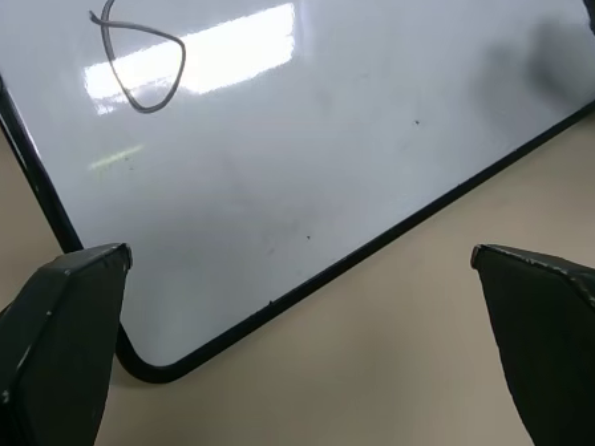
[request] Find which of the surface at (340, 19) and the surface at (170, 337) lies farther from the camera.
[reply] surface at (340, 19)
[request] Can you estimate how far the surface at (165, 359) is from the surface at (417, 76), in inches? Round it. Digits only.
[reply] 5
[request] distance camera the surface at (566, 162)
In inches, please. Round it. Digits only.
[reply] 9
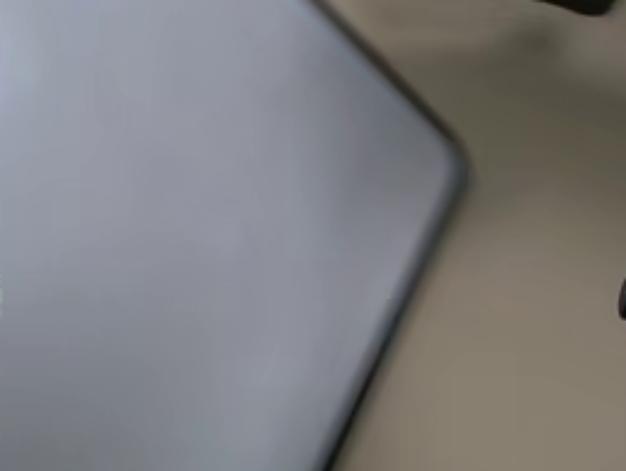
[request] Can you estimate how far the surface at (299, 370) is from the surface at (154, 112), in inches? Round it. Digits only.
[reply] 3
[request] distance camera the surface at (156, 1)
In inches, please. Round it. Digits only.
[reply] 9
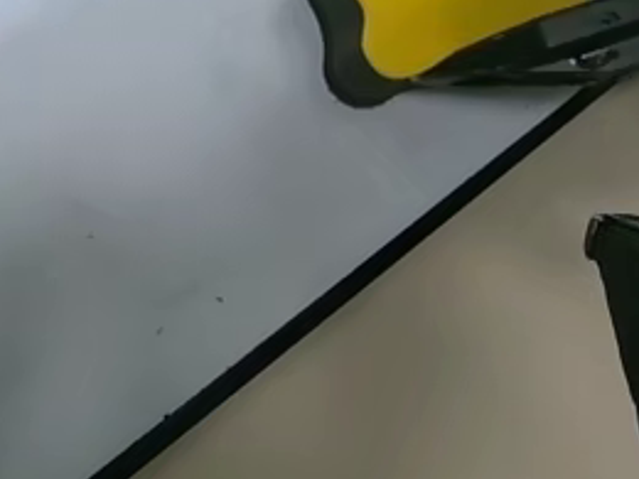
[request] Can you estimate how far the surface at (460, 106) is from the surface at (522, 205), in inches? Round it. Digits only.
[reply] 1
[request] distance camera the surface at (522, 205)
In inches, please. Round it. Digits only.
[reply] 9
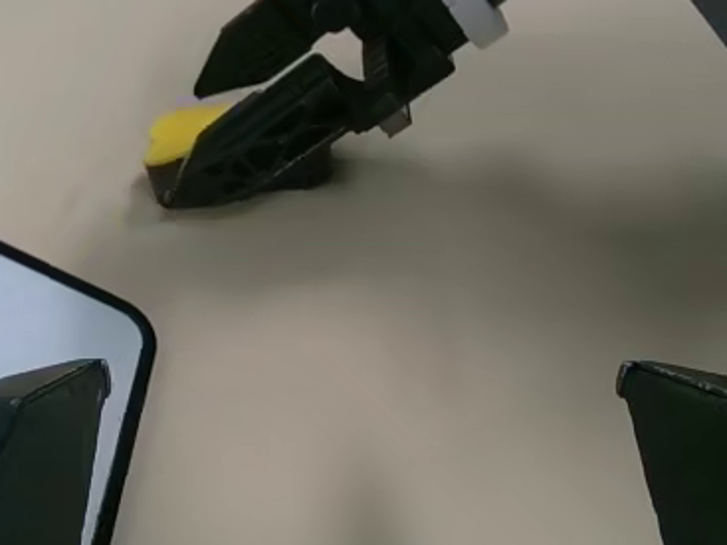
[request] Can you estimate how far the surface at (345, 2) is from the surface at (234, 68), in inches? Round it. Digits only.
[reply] 2
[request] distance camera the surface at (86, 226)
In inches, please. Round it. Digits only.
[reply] 11
